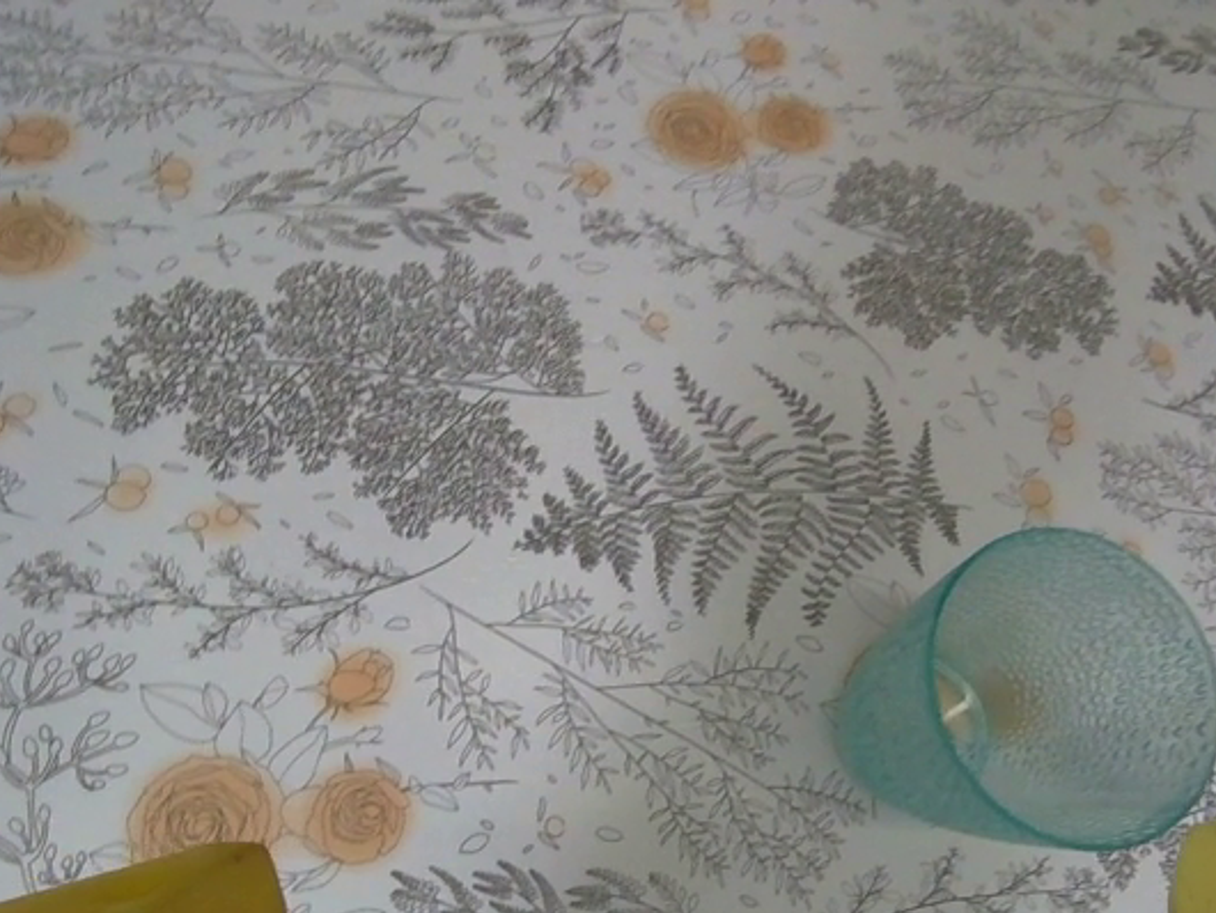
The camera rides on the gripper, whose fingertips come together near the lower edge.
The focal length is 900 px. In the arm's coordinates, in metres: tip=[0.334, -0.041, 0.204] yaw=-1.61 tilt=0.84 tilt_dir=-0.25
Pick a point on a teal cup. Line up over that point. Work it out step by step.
Teal cup: at (1045, 689)
Where the gripper would land: (584, 891)
Gap right in the image ≈ 0.137 m
Gap up in the image ≈ 0.056 m
Image right, in the arm's axes = (cos(yaw), sin(yaw)) = (cos(-1.61), sin(-1.61)) = (-0.039, -0.999)
Image up, in the arm's axes = (-sin(yaw), cos(yaw)) = (0.999, -0.039)
Move = gap right · image right + gap up · image up = 0.137 · (-0.039, -0.999) + 0.056 · (0.999, -0.039) = (0.051, -0.139) m
New position = tip + move = (0.334, -0.041) + (0.051, -0.139) = (0.385, -0.180) m
Distance to move = √(0.051² + (-0.139)²) = 0.148 m
Lined up already (within 0.02 m)? 0.148 ≥ 0.02, so no
